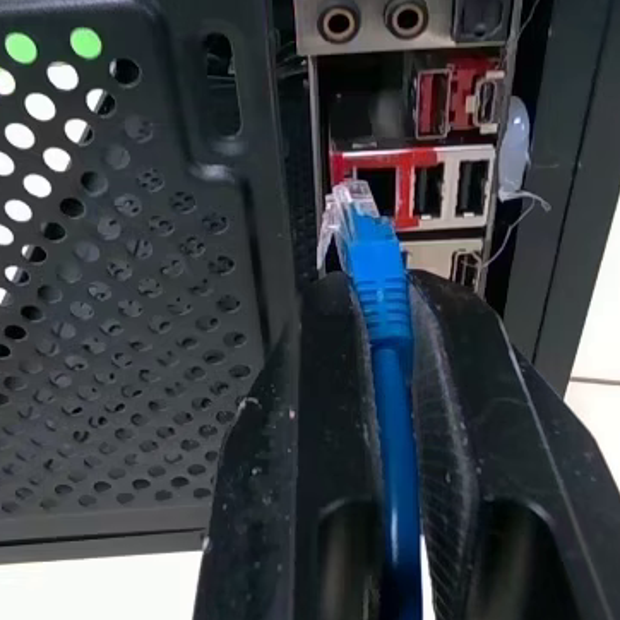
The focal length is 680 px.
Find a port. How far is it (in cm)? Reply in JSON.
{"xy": [425, 177], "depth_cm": 13.3}
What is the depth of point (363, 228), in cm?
10.3
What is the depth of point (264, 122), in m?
0.121
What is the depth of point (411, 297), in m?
0.088
